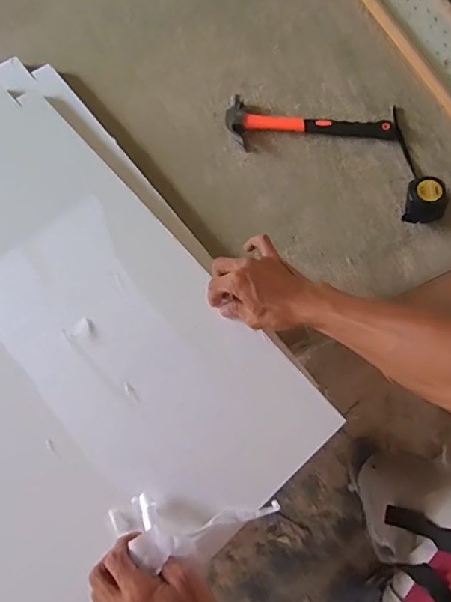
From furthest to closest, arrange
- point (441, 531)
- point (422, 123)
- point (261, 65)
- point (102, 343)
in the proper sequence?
point (261, 65) → point (422, 123) → point (102, 343) → point (441, 531)

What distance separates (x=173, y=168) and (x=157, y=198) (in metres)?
0.071

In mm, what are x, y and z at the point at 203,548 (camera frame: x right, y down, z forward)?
(-19, 258, 579)

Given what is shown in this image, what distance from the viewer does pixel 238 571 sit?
1310 millimetres

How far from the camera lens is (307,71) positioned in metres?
0.823

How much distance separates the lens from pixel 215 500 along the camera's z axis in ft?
1.947

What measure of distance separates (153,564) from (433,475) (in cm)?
36.7

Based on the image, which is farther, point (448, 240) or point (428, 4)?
point (428, 4)

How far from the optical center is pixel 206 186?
2.533 ft

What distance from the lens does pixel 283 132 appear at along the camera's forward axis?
785 mm

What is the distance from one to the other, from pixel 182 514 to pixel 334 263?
35.7cm

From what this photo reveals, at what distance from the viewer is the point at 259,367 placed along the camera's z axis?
63.3cm

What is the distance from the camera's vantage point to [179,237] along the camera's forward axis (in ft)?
2.333

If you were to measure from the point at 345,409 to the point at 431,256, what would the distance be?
0.763 meters

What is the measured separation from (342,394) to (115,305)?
840 millimetres

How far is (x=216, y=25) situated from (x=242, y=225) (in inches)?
16.36

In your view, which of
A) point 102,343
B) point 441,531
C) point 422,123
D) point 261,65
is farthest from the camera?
point 261,65

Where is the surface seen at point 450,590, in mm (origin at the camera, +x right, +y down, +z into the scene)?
(205, 260, 464)

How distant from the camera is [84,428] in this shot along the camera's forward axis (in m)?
0.643

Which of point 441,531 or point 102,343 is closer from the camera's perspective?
point 441,531

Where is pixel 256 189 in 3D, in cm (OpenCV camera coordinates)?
(4.9, -16.8, 76.0)

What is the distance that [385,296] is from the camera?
0.677 m

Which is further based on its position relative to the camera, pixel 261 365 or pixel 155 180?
pixel 155 180
